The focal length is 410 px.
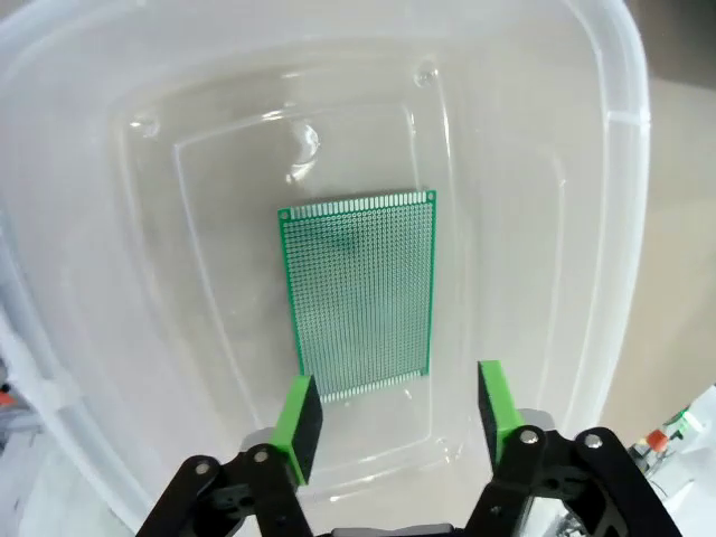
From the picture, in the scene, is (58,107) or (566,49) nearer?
(566,49)

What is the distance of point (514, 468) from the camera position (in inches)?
3.45

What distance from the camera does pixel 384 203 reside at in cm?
20.3

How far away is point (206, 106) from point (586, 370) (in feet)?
0.689

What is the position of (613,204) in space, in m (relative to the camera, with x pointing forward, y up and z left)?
(0.127, 0.026, -0.093)

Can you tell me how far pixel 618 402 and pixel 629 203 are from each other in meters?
0.341

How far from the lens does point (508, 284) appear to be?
21.2 centimetres

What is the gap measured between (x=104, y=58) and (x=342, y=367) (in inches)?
8.25

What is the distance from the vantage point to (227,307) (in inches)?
8.03

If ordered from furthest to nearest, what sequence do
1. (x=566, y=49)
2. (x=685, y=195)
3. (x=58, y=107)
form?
(x=685, y=195) > (x=58, y=107) > (x=566, y=49)

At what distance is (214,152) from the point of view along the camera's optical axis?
6.76 inches

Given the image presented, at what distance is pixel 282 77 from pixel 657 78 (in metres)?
0.269

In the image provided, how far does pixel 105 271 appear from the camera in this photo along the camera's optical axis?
17.8 cm

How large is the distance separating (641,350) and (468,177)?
29.0 cm

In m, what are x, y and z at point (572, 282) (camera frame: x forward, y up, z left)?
(0.160, -0.004, -0.093)

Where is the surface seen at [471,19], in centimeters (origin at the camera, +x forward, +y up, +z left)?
(17.5, 13.2, -5.8)

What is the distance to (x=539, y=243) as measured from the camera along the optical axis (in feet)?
0.576

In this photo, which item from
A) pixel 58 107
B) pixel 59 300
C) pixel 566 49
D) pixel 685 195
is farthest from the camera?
pixel 685 195

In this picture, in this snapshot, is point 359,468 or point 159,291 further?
point 359,468

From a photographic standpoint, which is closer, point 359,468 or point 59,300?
point 59,300

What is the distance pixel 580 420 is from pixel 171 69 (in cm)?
25.3

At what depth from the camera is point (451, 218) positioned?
8.53 inches

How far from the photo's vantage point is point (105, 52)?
0.137 meters
